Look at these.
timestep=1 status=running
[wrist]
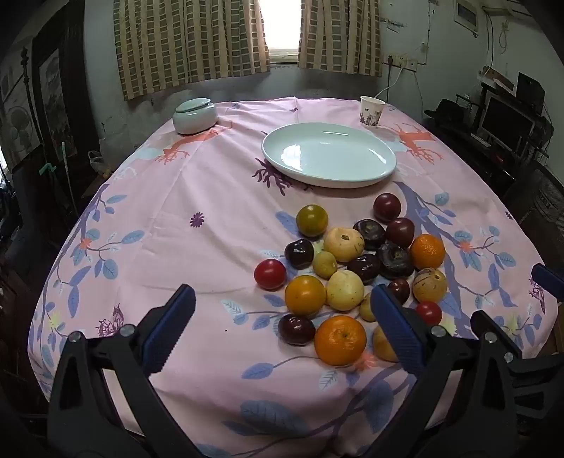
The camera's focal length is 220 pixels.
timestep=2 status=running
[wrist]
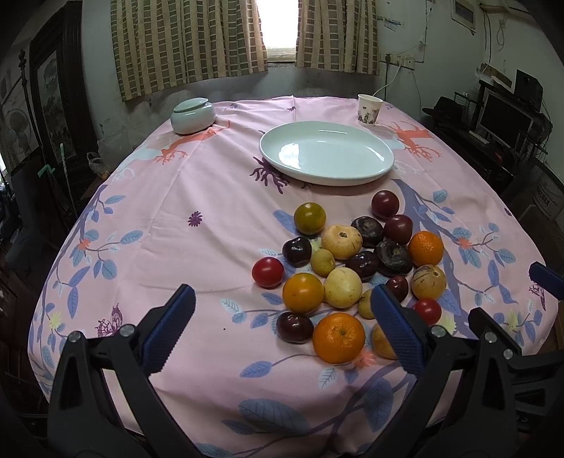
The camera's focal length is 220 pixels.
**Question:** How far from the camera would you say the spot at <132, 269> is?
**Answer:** About 231 mm.

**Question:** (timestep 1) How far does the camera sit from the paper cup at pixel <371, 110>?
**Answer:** About 494 mm.

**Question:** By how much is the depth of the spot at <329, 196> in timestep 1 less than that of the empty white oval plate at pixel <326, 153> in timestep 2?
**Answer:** 82 mm.

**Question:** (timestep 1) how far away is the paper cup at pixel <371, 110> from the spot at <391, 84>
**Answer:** About 875 mm.

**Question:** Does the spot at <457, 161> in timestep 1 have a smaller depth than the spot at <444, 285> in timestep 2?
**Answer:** No.

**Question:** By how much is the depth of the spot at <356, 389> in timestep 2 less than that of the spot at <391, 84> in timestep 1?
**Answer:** 889 mm.

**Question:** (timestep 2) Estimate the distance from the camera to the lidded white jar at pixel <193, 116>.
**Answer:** About 514 mm.

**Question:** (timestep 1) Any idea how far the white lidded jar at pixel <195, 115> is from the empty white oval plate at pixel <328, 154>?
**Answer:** About 384 mm.

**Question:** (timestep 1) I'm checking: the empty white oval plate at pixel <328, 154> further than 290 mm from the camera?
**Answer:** Yes.

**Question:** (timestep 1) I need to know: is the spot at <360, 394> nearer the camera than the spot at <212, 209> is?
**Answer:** Yes.

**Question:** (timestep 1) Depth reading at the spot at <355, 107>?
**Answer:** About 652 mm.

